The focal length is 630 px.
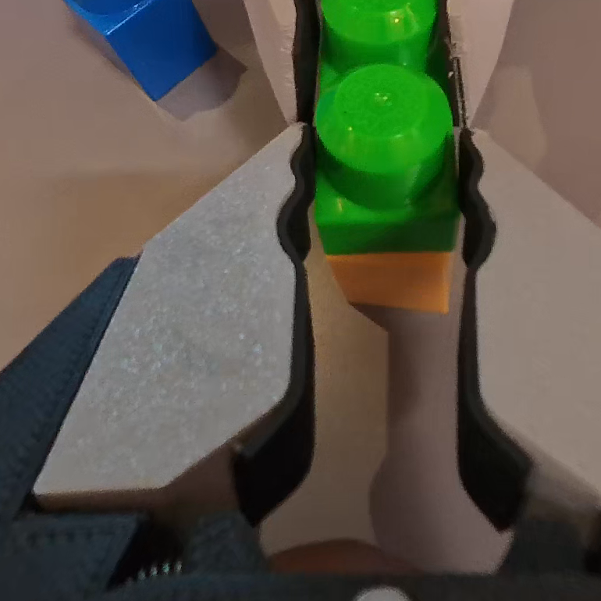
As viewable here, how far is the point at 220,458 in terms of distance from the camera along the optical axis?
0.238ft

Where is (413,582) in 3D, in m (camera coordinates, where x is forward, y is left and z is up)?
(0.057, -0.010, -0.023)

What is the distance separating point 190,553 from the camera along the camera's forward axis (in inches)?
2.55

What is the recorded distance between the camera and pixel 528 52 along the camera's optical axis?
206mm

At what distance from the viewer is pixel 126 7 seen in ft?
0.655

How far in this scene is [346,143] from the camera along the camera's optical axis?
116 millimetres

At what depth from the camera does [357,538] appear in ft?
0.579

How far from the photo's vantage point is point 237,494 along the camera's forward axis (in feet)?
0.247

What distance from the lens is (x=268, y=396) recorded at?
0.254ft

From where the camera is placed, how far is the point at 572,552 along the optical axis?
0.060 metres
